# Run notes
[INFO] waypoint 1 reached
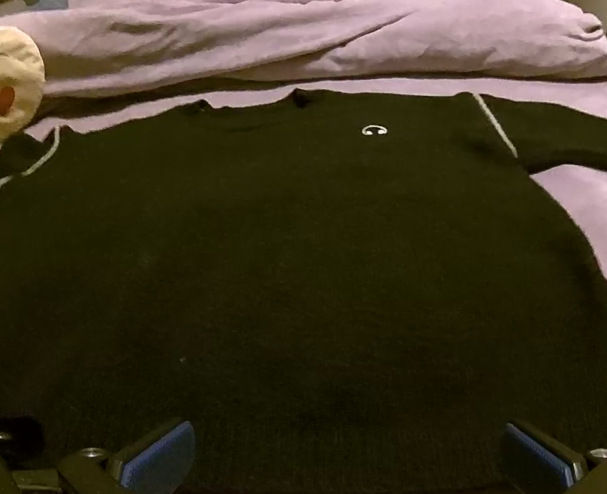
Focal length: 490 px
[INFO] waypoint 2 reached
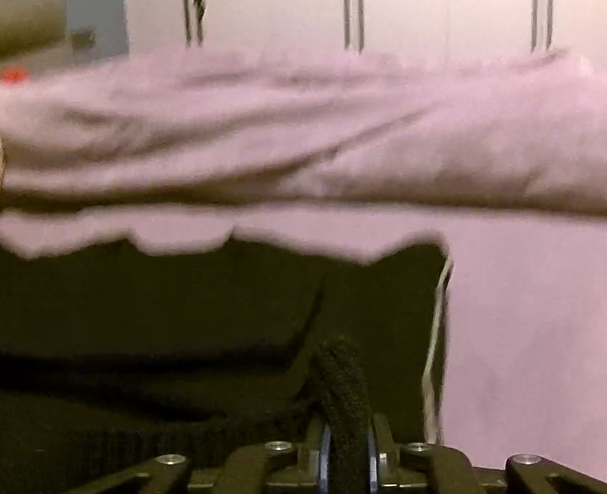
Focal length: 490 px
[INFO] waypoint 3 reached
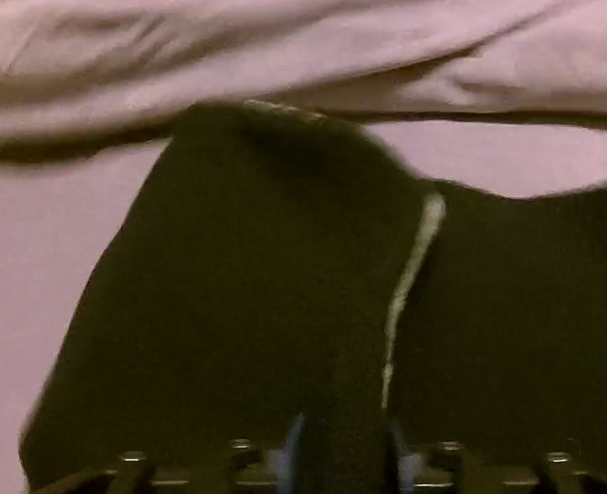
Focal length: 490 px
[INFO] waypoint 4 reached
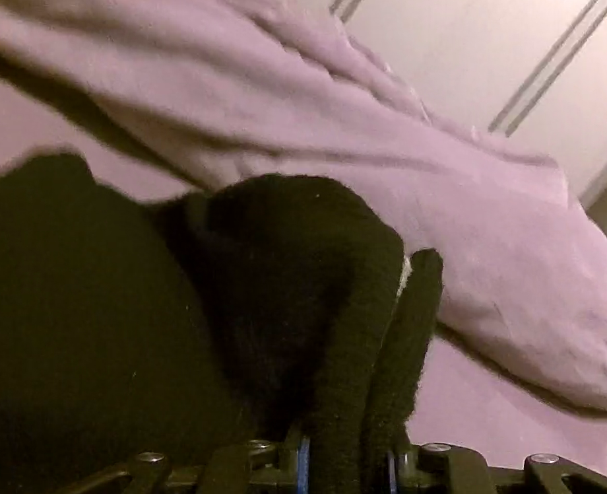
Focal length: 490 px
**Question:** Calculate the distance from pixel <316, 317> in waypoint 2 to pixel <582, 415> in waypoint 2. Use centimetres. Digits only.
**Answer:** 19.9

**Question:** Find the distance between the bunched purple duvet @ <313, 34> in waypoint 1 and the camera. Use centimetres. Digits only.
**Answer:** 82.3

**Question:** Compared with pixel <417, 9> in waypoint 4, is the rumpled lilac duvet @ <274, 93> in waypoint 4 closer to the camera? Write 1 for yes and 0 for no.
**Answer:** 1

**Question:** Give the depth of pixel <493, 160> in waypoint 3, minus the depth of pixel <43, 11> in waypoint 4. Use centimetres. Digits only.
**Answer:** -6.6

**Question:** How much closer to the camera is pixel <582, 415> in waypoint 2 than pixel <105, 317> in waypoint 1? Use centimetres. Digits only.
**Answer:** 5.1

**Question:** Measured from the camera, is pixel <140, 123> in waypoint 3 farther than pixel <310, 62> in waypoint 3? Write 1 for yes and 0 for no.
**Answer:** 1

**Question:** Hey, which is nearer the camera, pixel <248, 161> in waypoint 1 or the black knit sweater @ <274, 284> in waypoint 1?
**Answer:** black knit sweater @ <274, 284> in waypoint 1

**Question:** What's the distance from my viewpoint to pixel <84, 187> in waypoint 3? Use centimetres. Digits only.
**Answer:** 45.0

